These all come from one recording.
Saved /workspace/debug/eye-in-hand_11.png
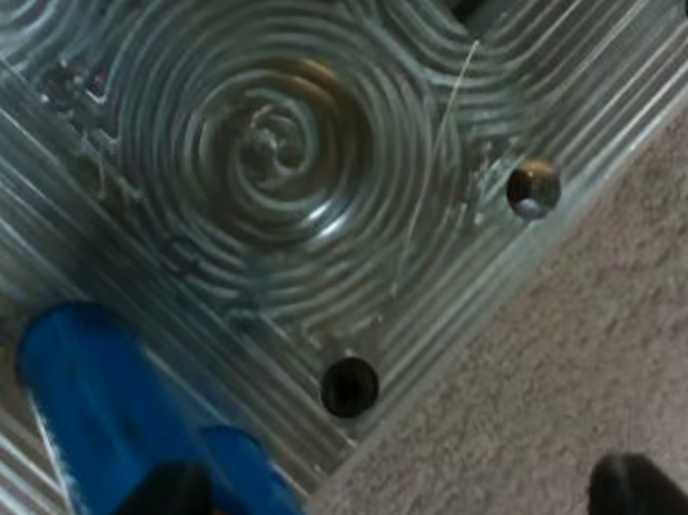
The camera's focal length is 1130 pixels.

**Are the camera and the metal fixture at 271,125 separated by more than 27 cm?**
No

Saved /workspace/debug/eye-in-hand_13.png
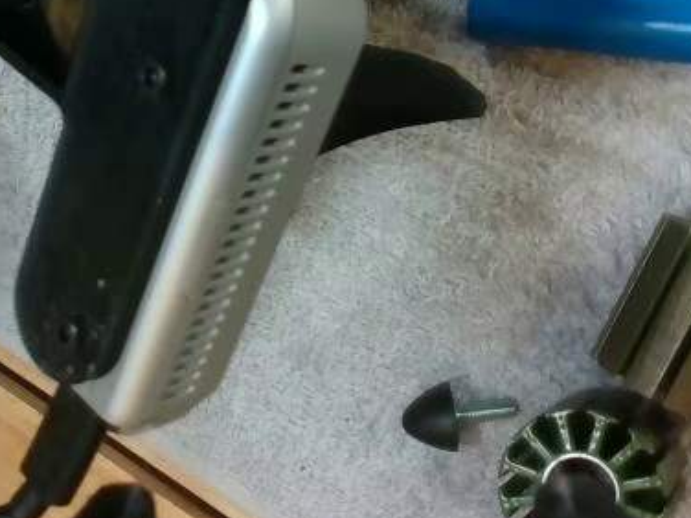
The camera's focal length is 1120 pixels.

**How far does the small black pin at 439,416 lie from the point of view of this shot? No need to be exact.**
Estimated at 31 cm.

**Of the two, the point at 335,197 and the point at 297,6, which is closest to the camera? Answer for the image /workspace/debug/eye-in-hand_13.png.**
The point at 297,6, I think.

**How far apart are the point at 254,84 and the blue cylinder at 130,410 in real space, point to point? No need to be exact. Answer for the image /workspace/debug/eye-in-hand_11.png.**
Best guess: 6 cm.

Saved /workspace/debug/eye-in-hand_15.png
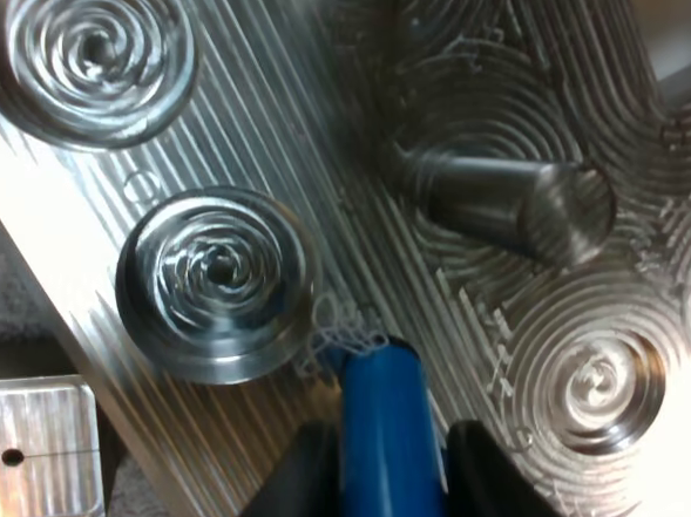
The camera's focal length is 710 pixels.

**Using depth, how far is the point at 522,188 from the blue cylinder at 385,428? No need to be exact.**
About 4 cm.

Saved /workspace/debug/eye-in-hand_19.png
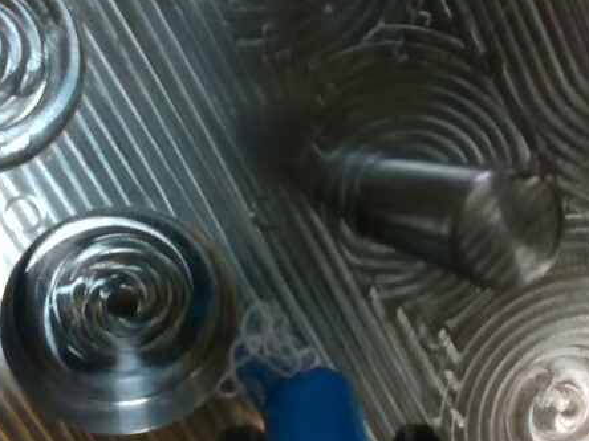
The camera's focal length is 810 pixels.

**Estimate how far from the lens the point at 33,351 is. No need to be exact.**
Approximately 14 cm.

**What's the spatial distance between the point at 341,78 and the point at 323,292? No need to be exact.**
I get 4 cm.

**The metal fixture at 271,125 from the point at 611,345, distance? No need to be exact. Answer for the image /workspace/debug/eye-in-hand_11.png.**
Approximately 13 cm.

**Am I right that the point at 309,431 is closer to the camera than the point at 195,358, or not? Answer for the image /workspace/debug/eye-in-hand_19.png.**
Yes

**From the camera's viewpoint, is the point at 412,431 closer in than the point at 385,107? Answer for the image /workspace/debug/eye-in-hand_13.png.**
No

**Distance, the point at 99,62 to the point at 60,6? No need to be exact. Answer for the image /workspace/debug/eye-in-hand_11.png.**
I get 1 cm.

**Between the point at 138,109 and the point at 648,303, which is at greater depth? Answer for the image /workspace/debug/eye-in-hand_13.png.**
Farther: the point at 648,303

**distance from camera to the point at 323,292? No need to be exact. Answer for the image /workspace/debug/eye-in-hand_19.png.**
15 cm.

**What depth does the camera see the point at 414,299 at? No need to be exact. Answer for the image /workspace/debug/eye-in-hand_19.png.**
That's 15 cm.

